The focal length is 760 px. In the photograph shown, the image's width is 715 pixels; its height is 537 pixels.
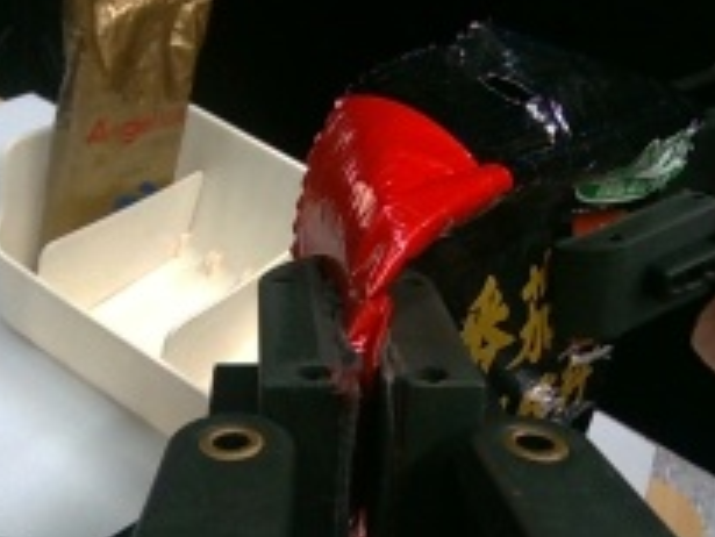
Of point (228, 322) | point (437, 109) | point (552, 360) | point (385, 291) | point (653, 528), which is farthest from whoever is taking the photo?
point (228, 322)

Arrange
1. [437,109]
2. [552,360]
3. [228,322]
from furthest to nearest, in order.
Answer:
[228,322] → [552,360] → [437,109]

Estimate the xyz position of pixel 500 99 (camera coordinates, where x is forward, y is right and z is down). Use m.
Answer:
(0.117, 0.021, -0.025)

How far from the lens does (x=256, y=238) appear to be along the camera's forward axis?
16.98 inches

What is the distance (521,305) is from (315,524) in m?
0.078

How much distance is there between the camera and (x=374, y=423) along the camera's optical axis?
0.086 meters

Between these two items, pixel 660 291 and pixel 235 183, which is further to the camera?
pixel 235 183

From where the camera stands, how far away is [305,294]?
9.7 centimetres

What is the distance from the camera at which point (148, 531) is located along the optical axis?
2.27 inches

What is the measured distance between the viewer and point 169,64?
0.374 meters

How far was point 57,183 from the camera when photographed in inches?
13.91

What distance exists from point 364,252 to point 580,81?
2.77 inches

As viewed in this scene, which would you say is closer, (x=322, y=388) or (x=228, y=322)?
(x=322, y=388)

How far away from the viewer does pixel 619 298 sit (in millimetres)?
165

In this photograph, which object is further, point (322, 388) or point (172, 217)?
point (172, 217)

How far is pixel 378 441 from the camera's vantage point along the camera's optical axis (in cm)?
8.3

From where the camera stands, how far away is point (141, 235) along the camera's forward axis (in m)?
0.400

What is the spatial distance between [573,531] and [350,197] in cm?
5.2

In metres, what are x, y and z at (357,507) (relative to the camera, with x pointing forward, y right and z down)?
(0.089, 0.000, 0.028)

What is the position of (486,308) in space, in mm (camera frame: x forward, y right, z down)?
(136, 22, 7)

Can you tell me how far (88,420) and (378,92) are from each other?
27.4cm

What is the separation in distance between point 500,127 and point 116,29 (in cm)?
27.0

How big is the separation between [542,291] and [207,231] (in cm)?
31.5
